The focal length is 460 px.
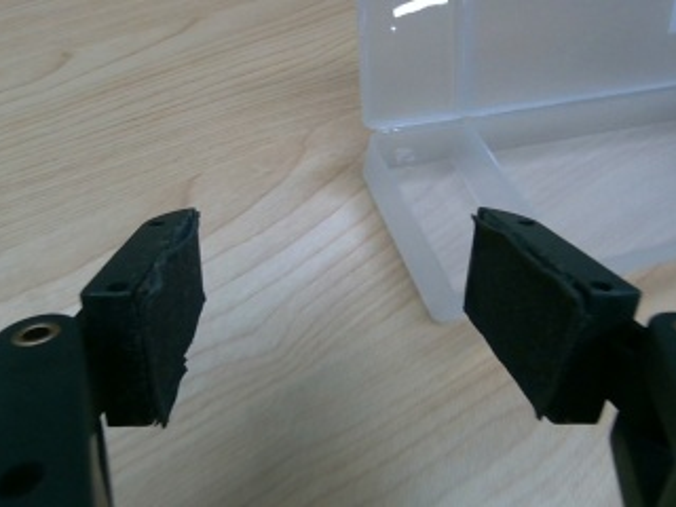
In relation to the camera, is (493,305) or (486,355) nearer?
(493,305)

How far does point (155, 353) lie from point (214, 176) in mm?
110

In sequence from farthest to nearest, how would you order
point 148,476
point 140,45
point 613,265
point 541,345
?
point 140,45 > point 613,265 > point 148,476 > point 541,345

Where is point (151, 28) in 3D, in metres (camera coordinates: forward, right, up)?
(0.217, -0.091, 0.110)

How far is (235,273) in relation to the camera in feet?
0.500

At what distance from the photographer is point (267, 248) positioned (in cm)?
16.0

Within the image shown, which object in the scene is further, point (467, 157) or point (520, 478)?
point (467, 157)

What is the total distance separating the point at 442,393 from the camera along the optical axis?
0.143 m

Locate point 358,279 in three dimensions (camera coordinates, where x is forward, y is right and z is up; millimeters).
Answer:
(159, 7, -9)

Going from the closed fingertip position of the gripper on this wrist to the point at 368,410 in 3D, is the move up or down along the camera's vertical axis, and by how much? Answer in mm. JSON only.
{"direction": "down", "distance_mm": 44}

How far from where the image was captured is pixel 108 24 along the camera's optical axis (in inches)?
8.39

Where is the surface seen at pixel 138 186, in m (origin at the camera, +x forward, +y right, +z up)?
(0.165, -0.074, 0.025)

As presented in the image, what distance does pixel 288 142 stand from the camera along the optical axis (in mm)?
189

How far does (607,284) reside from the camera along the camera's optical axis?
0.250 feet

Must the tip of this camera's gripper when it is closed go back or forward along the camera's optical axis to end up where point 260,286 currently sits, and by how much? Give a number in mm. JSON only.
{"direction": "forward", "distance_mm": 40}

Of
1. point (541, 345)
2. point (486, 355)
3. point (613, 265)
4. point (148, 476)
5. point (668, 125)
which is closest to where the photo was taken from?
point (541, 345)

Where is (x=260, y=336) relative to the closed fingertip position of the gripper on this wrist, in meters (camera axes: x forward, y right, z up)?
(0.030, -0.026, -0.024)

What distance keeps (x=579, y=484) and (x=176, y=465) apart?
11.3 centimetres

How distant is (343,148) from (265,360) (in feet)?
0.317

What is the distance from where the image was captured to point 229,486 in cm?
11.9

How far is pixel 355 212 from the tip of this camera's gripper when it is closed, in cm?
6.6

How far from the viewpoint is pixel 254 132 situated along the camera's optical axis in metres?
0.189

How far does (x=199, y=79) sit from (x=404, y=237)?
0.117 meters

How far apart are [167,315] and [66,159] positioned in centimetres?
12.1

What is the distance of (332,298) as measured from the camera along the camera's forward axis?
15.4cm

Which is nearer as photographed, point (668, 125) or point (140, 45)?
point (140, 45)

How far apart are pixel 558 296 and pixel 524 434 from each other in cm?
7.9
